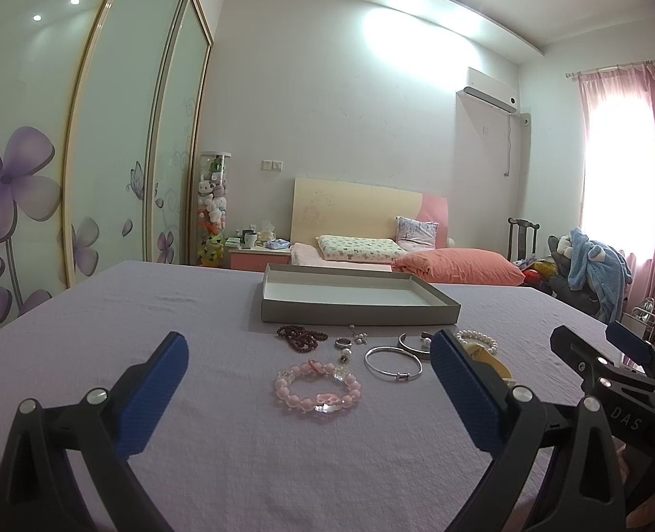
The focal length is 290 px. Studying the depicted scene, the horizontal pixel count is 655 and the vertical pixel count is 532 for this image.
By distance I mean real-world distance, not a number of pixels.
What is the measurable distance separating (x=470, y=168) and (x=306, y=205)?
1.761m

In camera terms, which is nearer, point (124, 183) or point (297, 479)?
point (297, 479)

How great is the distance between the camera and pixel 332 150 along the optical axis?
2.367 meters

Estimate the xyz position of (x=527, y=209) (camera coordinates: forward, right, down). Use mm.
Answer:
(2721, 2311, -618)

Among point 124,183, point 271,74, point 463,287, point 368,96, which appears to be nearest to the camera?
point 463,287

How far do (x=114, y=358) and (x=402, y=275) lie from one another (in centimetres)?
57.1

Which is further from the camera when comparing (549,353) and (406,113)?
(406,113)

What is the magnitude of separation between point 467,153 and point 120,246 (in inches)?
119.72

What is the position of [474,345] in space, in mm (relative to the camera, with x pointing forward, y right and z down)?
(314, 179, 98)

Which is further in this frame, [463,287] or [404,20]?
[404,20]

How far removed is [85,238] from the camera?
0.827 meters

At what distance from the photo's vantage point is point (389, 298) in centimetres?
56.2

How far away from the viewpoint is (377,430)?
222 mm

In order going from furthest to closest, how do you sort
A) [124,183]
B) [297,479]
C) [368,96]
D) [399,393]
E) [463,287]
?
[368,96], [124,183], [463,287], [399,393], [297,479]

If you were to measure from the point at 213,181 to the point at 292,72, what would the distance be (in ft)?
3.930

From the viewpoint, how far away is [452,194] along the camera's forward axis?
2.672 metres

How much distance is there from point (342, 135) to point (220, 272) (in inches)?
83.63

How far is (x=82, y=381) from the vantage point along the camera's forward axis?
0.633 ft

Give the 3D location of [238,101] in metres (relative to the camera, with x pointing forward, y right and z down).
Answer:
(2.108, -0.747, -1.401)

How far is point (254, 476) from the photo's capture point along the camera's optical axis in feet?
0.524

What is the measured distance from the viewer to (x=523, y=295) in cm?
66.9

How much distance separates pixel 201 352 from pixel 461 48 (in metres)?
3.620

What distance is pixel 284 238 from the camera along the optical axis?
2.458 m
